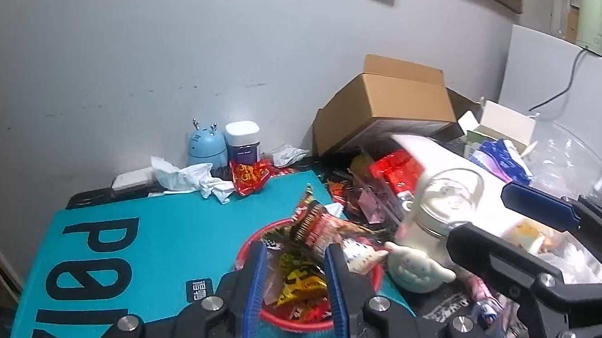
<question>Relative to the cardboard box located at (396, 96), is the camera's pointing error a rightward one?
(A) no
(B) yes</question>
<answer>A</answer>
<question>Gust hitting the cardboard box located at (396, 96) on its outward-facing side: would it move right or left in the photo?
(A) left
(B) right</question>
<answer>A</answer>
